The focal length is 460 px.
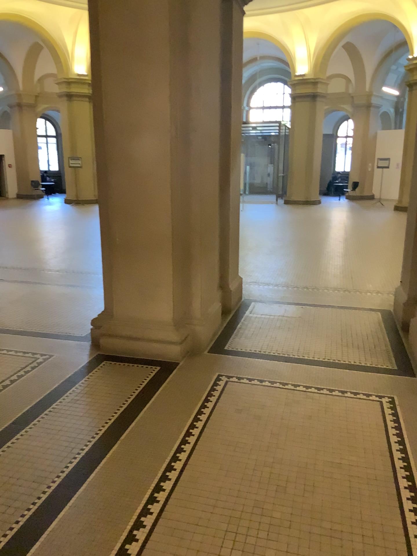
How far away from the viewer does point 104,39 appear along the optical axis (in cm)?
340

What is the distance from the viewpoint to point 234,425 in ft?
9.08

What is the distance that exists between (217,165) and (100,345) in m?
1.79

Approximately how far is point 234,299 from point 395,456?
2373 mm

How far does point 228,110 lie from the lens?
3.83 metres

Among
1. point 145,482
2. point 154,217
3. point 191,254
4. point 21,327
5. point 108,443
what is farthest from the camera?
point 21,327

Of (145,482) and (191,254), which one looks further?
(191,254)

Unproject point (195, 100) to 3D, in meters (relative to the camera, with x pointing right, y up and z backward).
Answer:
(-0.10, 1.38, -3.69)

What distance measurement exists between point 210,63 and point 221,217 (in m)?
1.25

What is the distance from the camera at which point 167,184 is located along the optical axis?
11.7ft

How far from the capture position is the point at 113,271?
3.77 meters

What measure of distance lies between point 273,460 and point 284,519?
0.42 m

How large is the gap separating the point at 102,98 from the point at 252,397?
2.45 meters

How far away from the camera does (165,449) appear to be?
2.52 meters

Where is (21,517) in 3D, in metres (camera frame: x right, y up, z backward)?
(-0.82, -1.07, -2.02)

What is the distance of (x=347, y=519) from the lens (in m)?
2.03

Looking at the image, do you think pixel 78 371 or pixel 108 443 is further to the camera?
pixel 78 371

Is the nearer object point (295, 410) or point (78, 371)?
point (295, 410)

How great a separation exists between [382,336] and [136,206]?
2465 millimetres

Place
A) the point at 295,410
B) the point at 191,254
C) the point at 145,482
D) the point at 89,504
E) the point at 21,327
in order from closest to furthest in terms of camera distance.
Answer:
the point at 89,504 < the point at 145,482 < the point at 295,410 < the point at 191,254 < the point at 21,327

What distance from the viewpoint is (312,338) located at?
4.17 metres

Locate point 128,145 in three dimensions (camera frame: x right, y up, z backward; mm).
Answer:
(-603, 959, -3500)

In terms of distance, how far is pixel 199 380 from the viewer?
3.35 m
